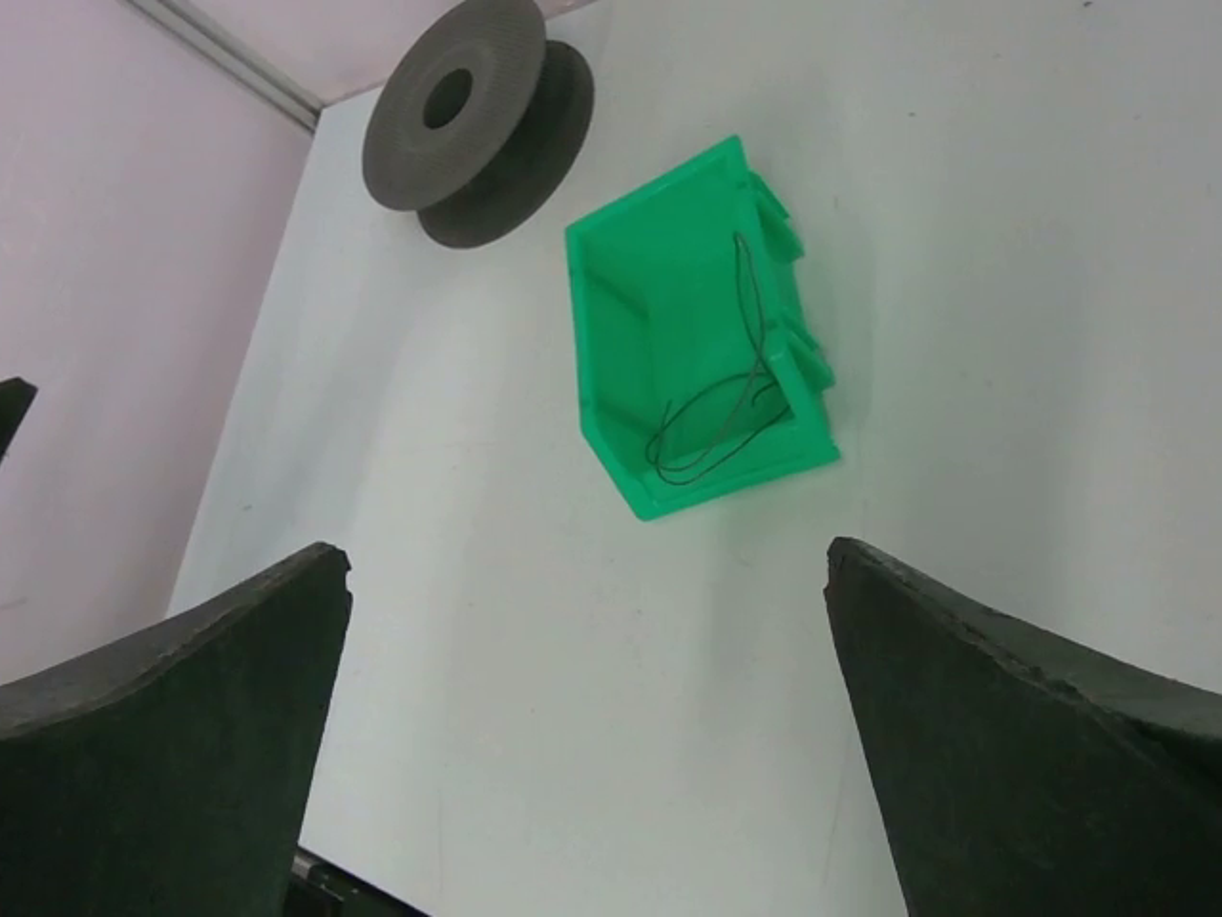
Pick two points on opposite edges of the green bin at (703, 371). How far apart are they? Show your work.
Actual span ~ 18.2 cm
Edge pixels: (644, 187), (739, 488)
Span in pixels = sqrt((739 - 644)**2 + (488 - 187)**2) = 316 px
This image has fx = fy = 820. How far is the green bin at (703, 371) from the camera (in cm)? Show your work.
Distance = focal length * actual span / span in pixels = 820 * 18.2 / 316 = 47.2 cm
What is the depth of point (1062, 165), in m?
0.415
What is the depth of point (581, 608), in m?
0.510
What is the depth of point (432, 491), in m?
0.622
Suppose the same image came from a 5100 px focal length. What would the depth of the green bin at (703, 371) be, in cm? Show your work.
Distance = focal length * actual span / span in pixels = 5100 * 18.2 / 316 = 293.7 cm
